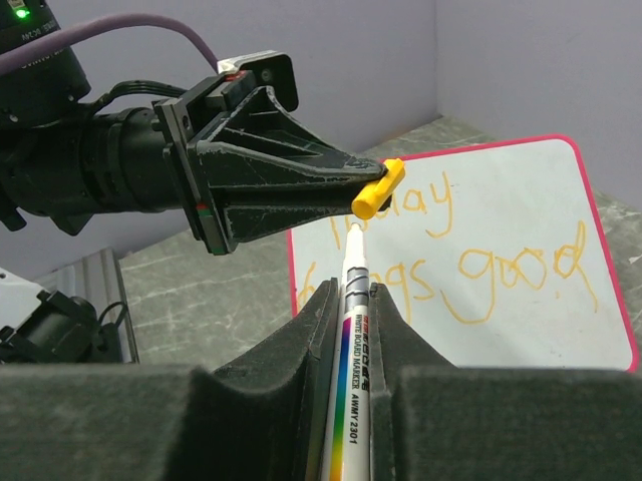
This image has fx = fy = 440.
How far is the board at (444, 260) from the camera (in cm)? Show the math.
Actual span: about 34.9 cm
Endpoints: (290, 268), (609, 252)
Apparent span = sqrt((609 - 290)^2 + (268 - 252)^2) = 319 px
Distance = focal length * actual span / apparent span = 440 * 34.9 / 319 = 48.1 cm
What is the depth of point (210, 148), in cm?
19.1
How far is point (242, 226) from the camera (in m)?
0.21
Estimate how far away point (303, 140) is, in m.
0.23
